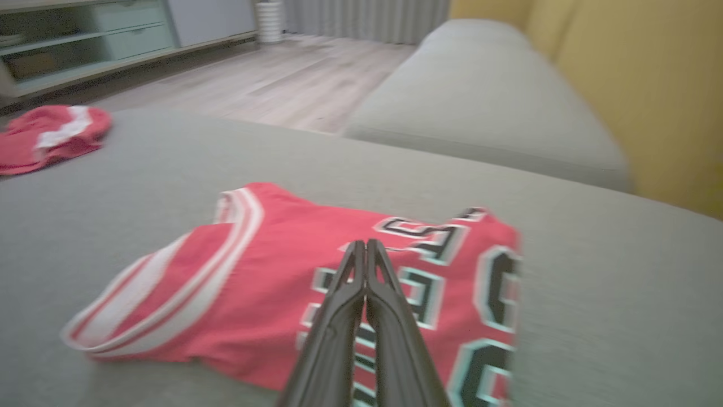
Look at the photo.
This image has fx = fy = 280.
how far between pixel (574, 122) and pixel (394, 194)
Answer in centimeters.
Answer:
I get 50.3 centimeters.
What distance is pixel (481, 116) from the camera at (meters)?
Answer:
Its depth is about 0.538 meters.
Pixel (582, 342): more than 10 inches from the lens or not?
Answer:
nope
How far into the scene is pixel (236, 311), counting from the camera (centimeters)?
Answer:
About 14.8 centimeters from the camera.
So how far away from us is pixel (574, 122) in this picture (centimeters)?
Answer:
Roughly 54.7 centimeters.
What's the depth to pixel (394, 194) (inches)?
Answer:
That's 11.3 inches.
